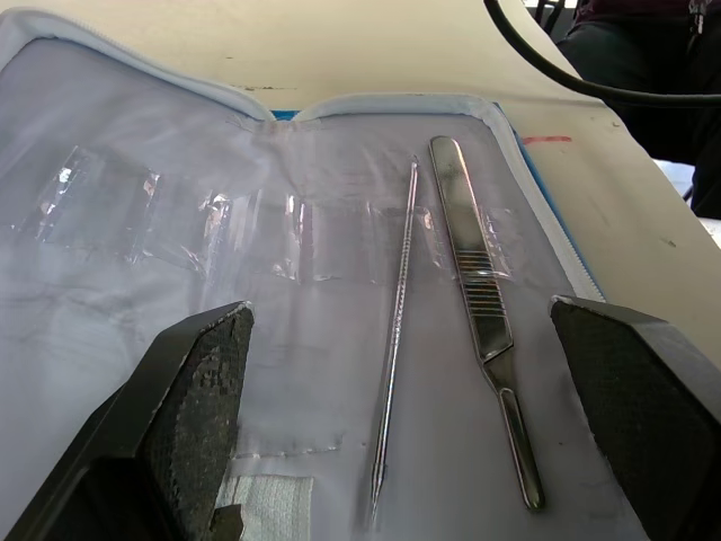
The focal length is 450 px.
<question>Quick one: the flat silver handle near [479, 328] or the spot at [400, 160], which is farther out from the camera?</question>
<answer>The spot at [400, 160].</answer>
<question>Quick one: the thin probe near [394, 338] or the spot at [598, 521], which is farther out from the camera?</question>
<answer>The thin probe near [394, 338].</answer>
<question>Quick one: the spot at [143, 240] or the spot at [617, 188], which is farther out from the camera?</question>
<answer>The spot at [617, 188].</answer>
